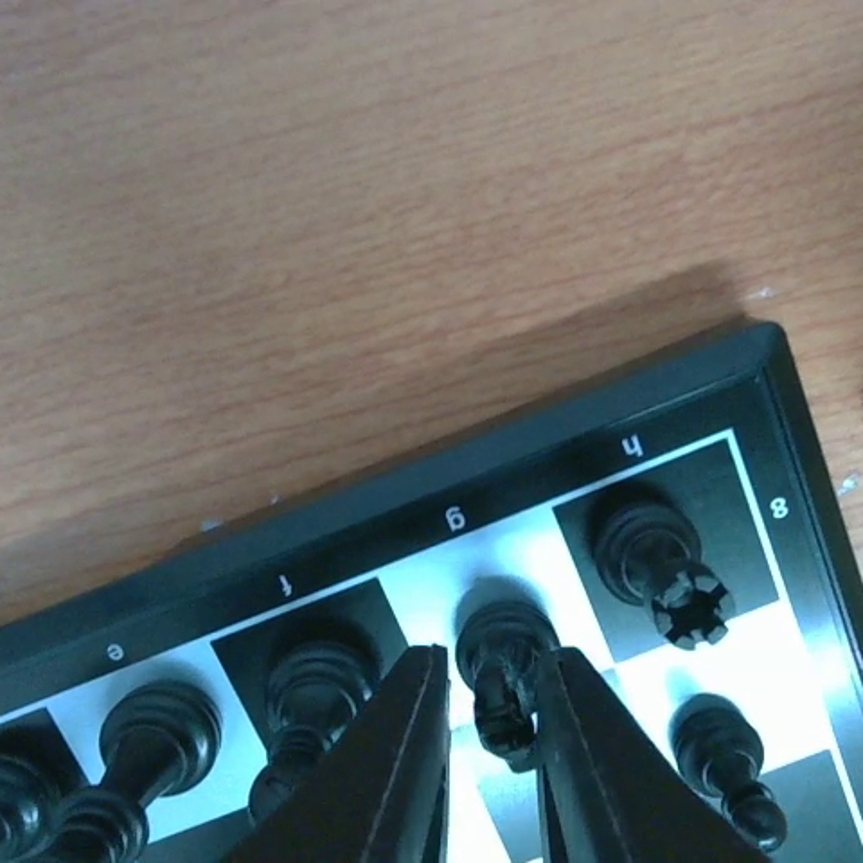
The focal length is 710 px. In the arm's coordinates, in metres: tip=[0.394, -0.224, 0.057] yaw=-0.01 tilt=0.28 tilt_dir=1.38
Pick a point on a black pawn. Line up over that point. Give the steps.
Black pawn: at (716, 745)
Going straight down, the gripper lands at: (488, 628)
Offset right in the picture ≈ 0.039 m
Offset up in the picture ≈ -0.024 m
Picture right, in the arm's axes = (cos(yaw), sin(yaw)) = (cos(-0.01), sin(-0.01)) = (1.000, -0.010)
Picture up, in the arm's axes = (-sin(yaw), cos(yaw)) = (0.010, 1.000)
Move = offset right · picture right + offset up · picture up = 0.039 · (1.000, -0.010) + (-0.024) · (0.010, 1.000) = (0.039, -0.024) m
Goal = tip + move = (0.394, -0.224) + (0.039, -0.024) = (0.433, -0.248) m
Distance to move = √(0.039² + (-0.024)²) = 0.046 m
Lined up to begin with (within 0.02 m)? 0.046 ≥ 0.02, so no
